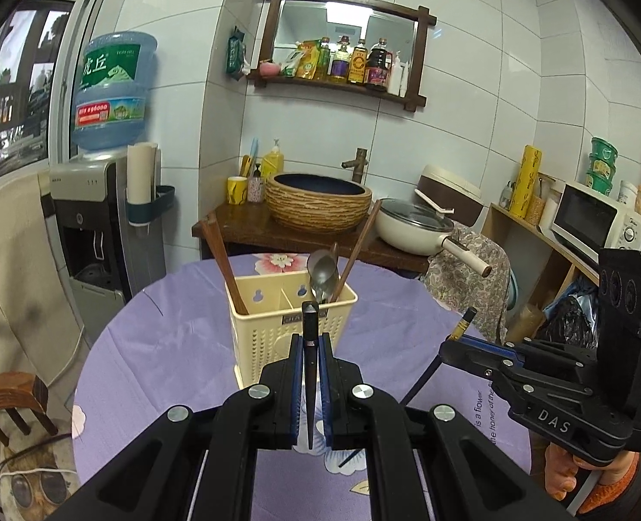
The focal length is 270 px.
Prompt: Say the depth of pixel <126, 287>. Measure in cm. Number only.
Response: 68.1

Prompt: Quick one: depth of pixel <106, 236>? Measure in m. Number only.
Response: 0.575

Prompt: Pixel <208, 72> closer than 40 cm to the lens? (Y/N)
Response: N

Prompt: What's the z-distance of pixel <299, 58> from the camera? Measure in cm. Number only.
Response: 84.6

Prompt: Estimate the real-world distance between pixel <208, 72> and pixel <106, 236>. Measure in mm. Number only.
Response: 587

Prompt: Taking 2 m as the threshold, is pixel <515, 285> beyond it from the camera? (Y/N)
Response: N

